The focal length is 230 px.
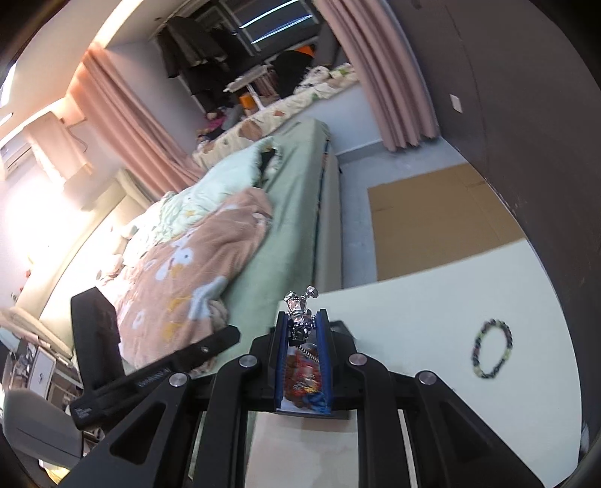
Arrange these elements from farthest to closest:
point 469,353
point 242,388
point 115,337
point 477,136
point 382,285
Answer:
1. point 477,136
2. point 382,285
3. point 469,353
4. point 115,337
5. point 242,388

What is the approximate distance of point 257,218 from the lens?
63.3 centimetres

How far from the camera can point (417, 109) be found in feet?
3.82

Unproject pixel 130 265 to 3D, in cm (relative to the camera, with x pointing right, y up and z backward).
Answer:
(-99.3, -5.3, -108.7)

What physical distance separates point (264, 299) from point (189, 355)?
0.985 ft

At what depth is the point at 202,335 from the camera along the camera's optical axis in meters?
0.40

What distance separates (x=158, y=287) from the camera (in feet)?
1.82

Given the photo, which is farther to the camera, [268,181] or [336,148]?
[336,148]

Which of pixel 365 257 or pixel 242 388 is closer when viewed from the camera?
pixel 242 388

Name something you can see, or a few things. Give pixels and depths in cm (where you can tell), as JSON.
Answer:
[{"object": "silver pendant", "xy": [299, 304], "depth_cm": 12.5}, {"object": "dark beaded bracelet", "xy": [493, 348]}]

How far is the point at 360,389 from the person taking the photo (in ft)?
0.21

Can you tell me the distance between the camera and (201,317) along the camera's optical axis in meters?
0.42

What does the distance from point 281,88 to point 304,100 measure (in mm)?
312

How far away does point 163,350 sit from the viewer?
376 millimetres

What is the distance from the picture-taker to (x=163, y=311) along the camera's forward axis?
0.44m

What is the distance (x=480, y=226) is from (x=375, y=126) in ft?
3.55

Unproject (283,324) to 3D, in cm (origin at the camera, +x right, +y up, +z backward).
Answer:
(-0.8, -3.2, -10.7)

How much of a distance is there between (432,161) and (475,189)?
405 mm
